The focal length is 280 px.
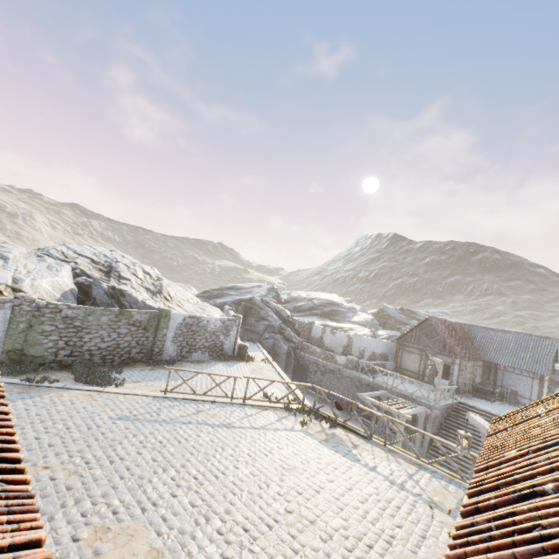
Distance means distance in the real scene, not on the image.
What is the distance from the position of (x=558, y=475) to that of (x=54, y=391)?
46.5 feet

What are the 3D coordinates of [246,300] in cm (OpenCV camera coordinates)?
(-380, 249, 3247)

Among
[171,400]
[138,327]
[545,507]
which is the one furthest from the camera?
[138,327]

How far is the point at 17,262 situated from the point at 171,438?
12.9 m

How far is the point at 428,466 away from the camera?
1041 cm

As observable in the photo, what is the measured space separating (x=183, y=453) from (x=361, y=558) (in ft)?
17.3

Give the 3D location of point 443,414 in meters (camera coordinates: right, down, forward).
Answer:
(11.48, 9.46, 19.59)

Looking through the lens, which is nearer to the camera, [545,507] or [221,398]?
[545,507]

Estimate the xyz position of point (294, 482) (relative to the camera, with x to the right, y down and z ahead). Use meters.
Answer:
(0.44, 5.86, 8.06)

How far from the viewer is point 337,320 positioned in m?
39.1

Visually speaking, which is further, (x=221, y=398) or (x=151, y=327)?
(x=151, y=327)

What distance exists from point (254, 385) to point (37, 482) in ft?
33.9

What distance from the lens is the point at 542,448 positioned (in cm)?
409

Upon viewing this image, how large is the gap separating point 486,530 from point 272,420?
9921 mm

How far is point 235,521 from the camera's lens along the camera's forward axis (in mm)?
6344

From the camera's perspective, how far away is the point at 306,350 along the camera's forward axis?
28594 mm

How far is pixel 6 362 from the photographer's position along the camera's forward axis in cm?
1168

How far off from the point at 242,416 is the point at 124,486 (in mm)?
5462

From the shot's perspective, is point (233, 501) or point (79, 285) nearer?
point (233, 501)

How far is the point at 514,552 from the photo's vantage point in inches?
90.4

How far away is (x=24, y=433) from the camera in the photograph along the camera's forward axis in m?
7.97

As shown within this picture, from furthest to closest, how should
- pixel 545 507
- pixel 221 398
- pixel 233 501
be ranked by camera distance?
pixel 221 398
pixel 233 501
pixel 545 507

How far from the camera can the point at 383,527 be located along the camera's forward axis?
698cm
